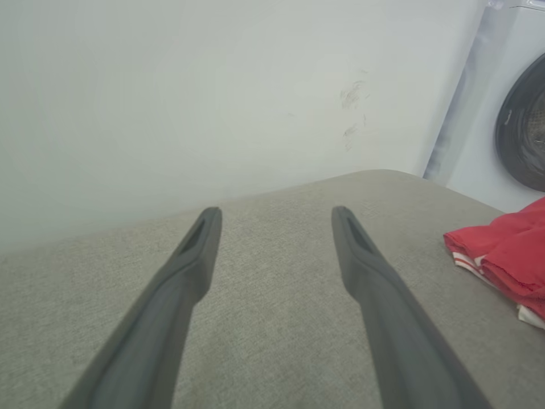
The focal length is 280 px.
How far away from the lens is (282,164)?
0.634m

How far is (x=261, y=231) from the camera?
313 millimetres

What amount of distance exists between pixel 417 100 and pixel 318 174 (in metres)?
0.394

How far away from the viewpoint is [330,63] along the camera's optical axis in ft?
1.915

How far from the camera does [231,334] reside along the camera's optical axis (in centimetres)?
19.6

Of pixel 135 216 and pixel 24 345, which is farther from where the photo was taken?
pixel 135 216

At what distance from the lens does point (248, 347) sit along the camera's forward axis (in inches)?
7.43

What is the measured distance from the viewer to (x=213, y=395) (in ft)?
0.531

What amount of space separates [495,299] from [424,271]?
0.212 feet

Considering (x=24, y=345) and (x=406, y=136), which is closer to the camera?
(x=24, y=345)

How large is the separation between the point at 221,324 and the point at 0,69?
0.405 meters

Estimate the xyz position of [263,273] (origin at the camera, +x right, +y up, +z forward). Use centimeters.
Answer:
(-0.8, -6.1, 25.0)

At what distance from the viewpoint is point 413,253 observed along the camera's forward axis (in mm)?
293

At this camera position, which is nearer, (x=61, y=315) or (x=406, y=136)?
(x=61, y=315)

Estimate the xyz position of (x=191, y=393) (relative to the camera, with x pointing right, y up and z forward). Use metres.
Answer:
(-0.047, -0.108, 0.162)

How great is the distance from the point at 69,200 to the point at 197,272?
0.457 metres

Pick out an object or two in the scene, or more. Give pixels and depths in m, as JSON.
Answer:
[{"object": "pale wall", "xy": [151, 101], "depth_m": 0.436}]

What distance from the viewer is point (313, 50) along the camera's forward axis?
1.802 ft
